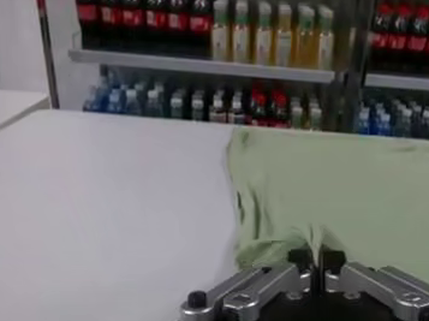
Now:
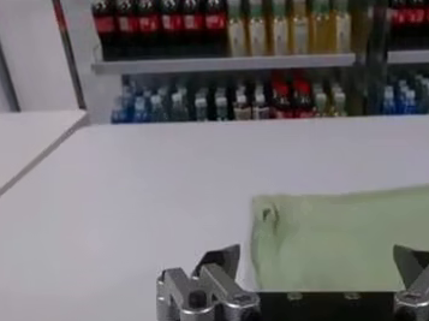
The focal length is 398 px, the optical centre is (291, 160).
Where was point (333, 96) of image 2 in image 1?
[309, 111]
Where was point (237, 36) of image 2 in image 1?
[220, 41]
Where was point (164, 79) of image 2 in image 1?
[142, 75]
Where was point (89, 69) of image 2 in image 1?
[66, 55]
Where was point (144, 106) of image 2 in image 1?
[119, 99]
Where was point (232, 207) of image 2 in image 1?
[172, 205]
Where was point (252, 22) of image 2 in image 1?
[237, 28]
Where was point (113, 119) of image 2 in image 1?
[85, 108]
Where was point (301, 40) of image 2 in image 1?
[283, 52]
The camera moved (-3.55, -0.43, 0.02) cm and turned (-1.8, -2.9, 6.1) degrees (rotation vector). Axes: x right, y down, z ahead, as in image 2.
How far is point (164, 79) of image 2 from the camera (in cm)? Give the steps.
In image 1: (142, 75)
Lens distortion: small
Corrected for the turn = (142, 75) rotated by (1.8, 2.9, -6.1) degrees = (155, 79)
Parallax in x = 155 - 164 = -9 px, too small to triangulate
Depth by eye ≈ 161.6 cm
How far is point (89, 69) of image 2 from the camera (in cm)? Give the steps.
In image 1: (66, 55)
Lens distortion: small
Corrected for the turn = (66, 55) rotated by (1.8, 2.9, -6.1) degrees = (80, 68)
Parallax in x = 80 - 89 = -9 px, too small to triangulate
Depth by eye ≈ 140.4 cm
